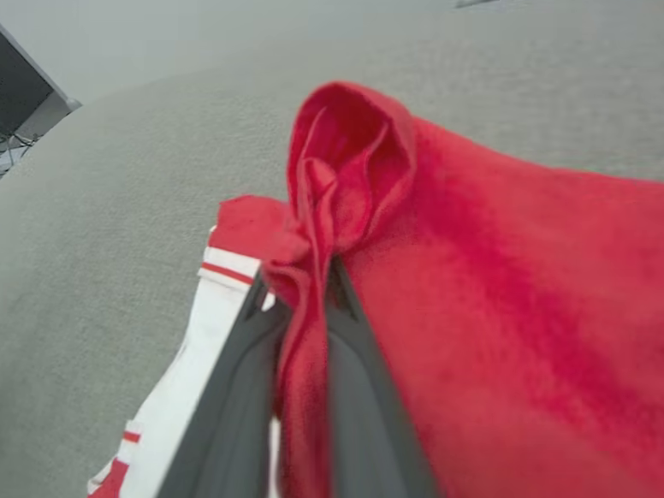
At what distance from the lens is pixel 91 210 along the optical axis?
33.6cm

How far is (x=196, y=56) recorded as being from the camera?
79.3 centimetres

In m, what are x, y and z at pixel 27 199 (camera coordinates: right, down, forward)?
(-0.316, -0.051, 0.414)

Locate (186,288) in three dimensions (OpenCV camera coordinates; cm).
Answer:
(-8.3, 2.3, 23.6)

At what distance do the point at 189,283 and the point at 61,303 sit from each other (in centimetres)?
10.7

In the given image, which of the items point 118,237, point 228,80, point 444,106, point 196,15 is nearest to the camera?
point 444,106

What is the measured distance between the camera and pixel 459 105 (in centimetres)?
24.8

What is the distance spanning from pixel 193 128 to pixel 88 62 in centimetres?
71.9

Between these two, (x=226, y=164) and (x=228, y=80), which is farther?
(x=228, y=80)

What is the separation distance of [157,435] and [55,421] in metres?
0.081

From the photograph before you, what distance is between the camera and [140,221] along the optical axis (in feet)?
0.975

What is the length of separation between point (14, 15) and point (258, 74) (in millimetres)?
766

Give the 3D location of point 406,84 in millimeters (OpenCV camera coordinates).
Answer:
(50, -111, 282)

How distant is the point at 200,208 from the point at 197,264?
0.053 metres

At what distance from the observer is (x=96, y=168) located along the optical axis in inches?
15.42

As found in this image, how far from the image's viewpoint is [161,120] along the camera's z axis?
16.19 inches

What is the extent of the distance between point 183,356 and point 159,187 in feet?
0.532

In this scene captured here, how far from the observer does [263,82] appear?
0.377 metres

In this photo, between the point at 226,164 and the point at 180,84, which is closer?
the point at 226,164

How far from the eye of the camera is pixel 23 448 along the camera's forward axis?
21.4 cm

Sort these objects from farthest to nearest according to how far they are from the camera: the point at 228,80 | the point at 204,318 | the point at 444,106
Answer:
the point at 228,80 > the point at 444,106 > the point at 204,318

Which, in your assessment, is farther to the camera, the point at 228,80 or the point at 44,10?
the point at 44,10

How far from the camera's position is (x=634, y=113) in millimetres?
200
